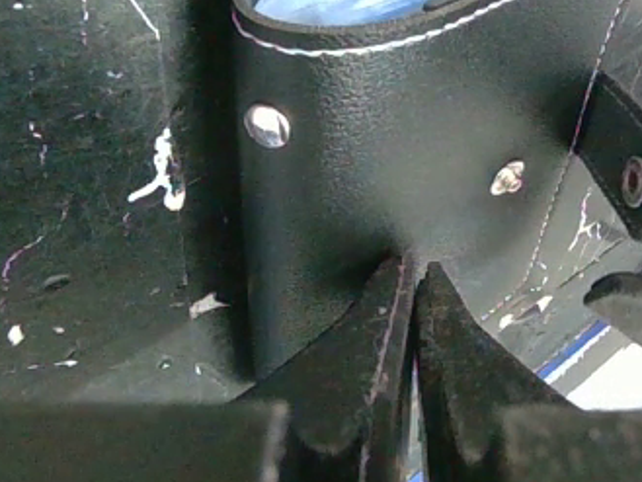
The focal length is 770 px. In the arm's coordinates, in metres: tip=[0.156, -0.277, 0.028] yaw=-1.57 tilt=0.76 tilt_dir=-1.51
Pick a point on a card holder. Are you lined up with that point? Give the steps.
Card holder: pixel (385, 129)
Spot straight below the gripper: (355, 220)
Gap right in the picture ≈ -0.008 m, ignoring height (the point only appears right of the landing spot because of the viewpoint)
Gap up in the picture ≈ 0.046 m
Picture right, in the arm's axes = (cos(yaw), sin(yaw)) = (cos(-1.57), sin(-1.57)) = (0.001, -1.000)
Picture up, in the arm's axes = (-sin(yaw), cos(yaw)) = (1.000, 0.001)
Move = gap right × picture right + gap up × picture up = -0.008 × (0.001, -1.000) + 0.046 × (1.000, 0.001) = (0.046, 0.008) m
Target = tip + move = (0.156, -0.277) + (0.046, 0.008) = (0.202, -0.269) m
Length of the move = √(0.046² + 0.008²) = 0.047 m
Lined up (within 0.02 m)? 0.047 ≥ 0.02, so no
